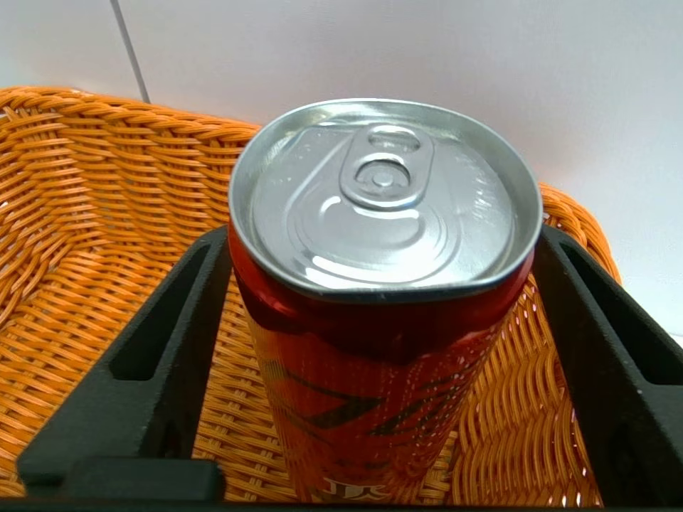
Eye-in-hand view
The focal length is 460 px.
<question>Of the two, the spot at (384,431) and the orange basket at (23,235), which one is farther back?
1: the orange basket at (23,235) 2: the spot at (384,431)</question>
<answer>1</answer>
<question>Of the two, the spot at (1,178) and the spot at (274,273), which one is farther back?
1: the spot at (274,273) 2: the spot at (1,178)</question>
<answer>2</answer>
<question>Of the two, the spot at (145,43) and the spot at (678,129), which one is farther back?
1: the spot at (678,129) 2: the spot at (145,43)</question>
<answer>2</answer>
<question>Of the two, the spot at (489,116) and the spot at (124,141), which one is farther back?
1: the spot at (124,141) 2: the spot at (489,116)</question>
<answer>1</answer>
